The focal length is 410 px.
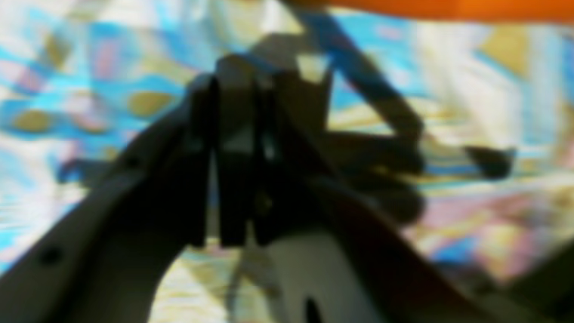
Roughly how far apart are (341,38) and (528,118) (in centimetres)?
5.7

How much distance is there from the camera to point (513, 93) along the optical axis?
0.118m

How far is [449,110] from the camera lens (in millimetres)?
122

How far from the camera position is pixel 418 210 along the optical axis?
0.144m

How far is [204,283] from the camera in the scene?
0.570ft

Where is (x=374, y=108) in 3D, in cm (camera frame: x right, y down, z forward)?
(2.5, -1.6, 12.3)

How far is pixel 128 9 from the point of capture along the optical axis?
0.355ft

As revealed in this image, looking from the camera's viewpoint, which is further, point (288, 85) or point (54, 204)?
point (54, 204)

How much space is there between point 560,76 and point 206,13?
95 mm

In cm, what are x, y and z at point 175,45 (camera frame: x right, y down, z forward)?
(-3.2, -3.4, 11.4)

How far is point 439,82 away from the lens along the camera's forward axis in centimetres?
11.8

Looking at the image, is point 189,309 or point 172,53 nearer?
point 172,53

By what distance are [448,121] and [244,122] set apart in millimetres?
62

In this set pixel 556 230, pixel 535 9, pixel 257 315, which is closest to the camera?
pixel 535 9

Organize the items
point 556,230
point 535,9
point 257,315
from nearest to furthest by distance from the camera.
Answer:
point 535,9, point 556,230, point 257,315

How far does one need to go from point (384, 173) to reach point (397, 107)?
23 millimetres

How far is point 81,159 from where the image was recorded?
139mm

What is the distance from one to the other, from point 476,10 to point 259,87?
0.056 metres

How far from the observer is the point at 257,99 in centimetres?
10.1

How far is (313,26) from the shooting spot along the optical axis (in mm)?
109

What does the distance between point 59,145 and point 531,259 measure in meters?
0.167

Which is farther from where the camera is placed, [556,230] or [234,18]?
[556,230]

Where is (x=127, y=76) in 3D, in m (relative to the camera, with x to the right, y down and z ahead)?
(-0.050, -0.026, 0.120)
